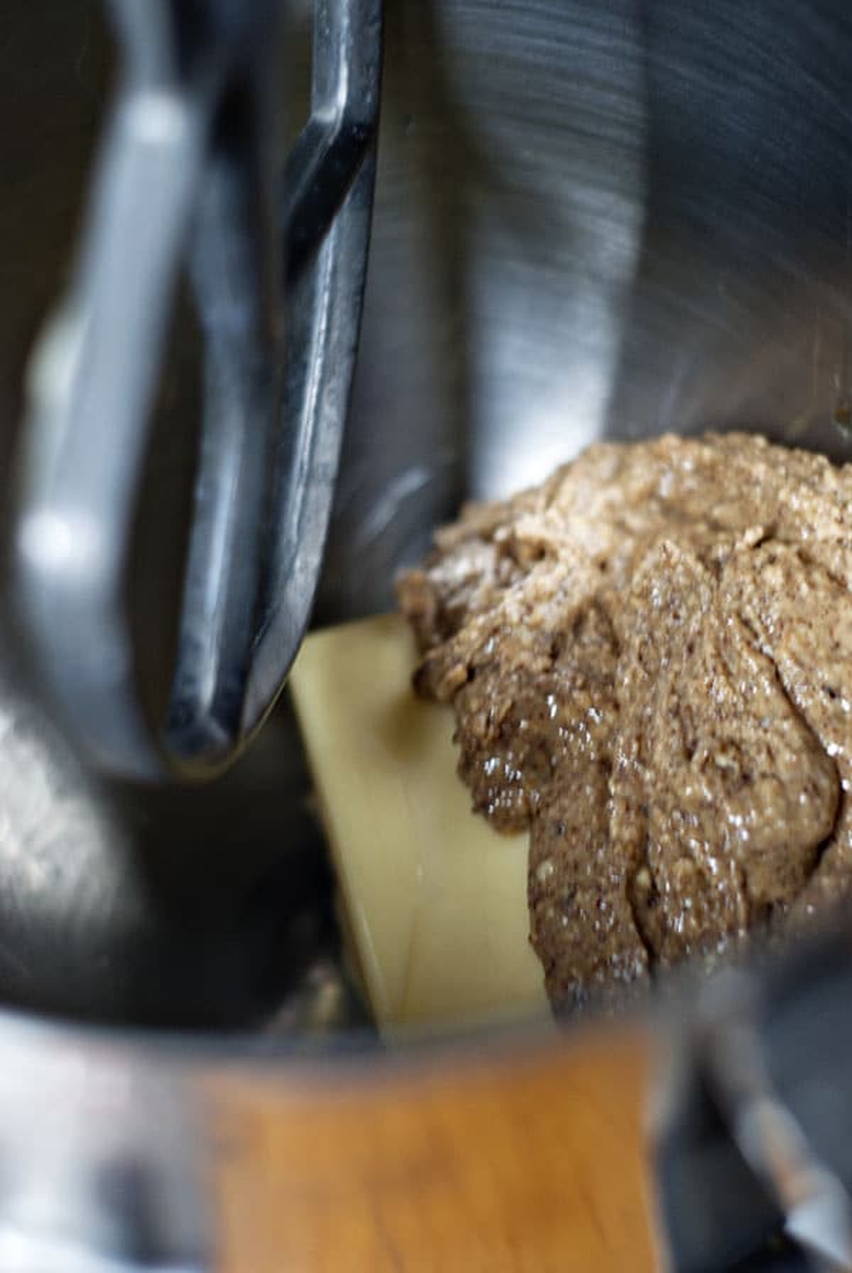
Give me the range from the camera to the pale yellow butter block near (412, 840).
41.4 cm

